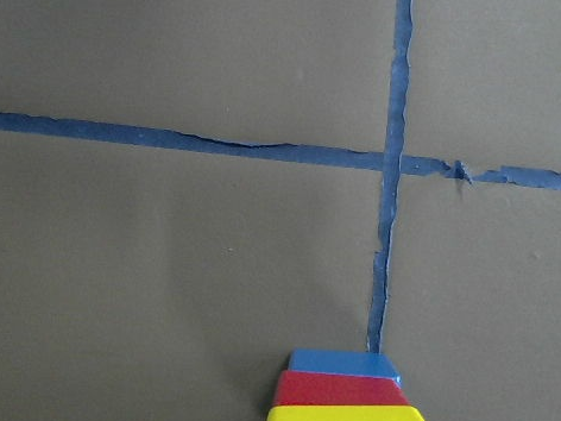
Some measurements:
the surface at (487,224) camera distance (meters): 0.29
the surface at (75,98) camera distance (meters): 0.30
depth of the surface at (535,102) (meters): 0.29
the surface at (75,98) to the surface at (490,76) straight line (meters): 0.22
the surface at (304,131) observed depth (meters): 0.29
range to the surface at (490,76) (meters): 0.29
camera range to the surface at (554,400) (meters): 0.28
